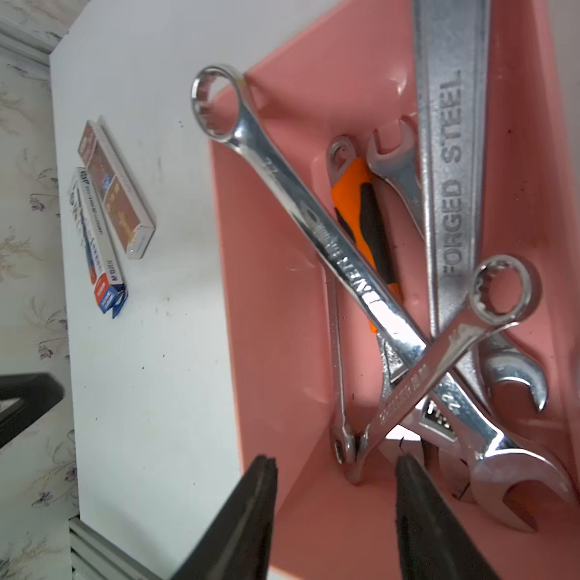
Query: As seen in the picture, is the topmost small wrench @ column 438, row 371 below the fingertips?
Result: No
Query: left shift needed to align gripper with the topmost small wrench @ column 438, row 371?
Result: No
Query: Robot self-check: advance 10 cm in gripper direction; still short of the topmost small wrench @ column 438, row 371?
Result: No
